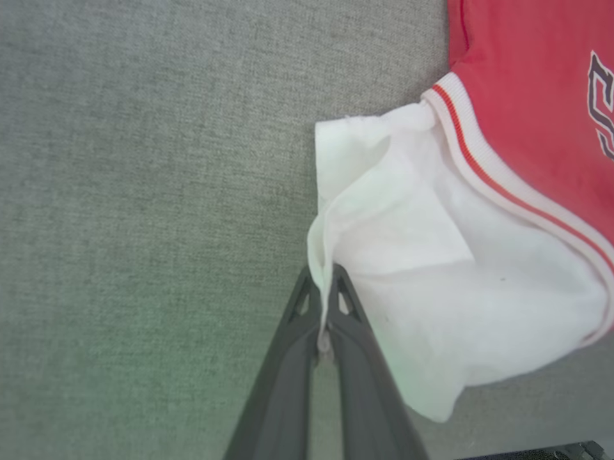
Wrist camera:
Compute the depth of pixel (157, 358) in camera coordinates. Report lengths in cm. Around 11.6cm.
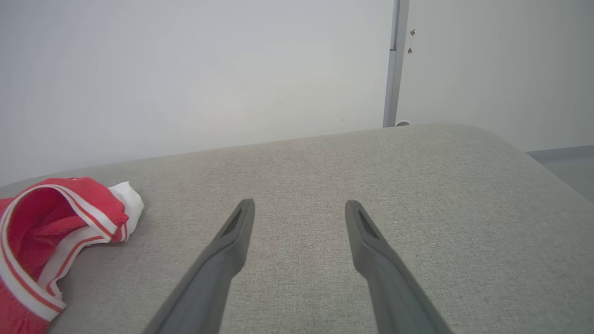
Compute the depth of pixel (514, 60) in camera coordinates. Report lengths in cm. Around 57.6cm.
